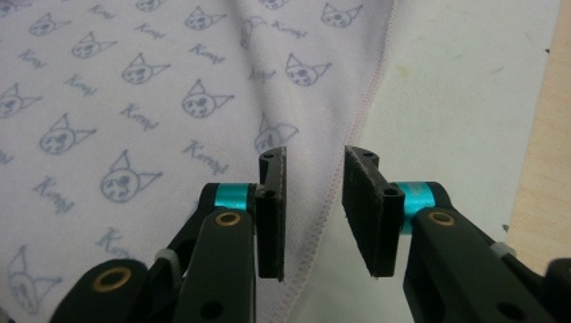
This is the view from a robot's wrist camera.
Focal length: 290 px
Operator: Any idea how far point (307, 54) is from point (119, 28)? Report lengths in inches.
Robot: 5.8in
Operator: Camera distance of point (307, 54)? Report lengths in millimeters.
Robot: 190mm
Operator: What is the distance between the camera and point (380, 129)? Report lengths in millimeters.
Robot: 155mm
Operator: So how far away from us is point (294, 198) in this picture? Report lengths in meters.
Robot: 0.130m
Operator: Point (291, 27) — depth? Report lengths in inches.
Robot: 8.1in
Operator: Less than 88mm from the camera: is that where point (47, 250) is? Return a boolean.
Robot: false
